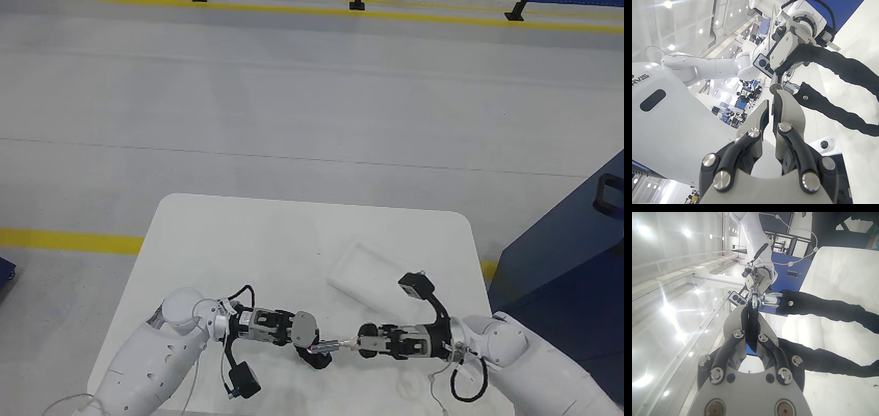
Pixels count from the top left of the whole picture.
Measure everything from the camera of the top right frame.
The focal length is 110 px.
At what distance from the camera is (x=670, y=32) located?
3371 mm

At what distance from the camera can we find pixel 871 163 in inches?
8.21

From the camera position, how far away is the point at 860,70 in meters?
0.16

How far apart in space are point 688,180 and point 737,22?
21.981 ft

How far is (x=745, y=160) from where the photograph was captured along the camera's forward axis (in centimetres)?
8.0

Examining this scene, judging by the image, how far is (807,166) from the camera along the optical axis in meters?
0.06

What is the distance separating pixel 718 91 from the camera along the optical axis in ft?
16.10

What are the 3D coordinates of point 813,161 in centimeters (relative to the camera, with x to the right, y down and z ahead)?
(3.3, 3.4, 6.2)

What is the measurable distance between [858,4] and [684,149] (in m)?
1.82

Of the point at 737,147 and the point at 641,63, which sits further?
the point at 641,63

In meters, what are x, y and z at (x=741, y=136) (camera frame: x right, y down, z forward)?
(-0.010, 0.025, 0.088)

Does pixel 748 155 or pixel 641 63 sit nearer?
pixel 748 155

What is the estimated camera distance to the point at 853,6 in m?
1.00

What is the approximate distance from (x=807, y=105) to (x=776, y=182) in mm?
144

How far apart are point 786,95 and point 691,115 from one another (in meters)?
0.32

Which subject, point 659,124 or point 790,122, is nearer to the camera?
point 790,122

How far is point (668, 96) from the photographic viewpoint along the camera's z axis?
309mm
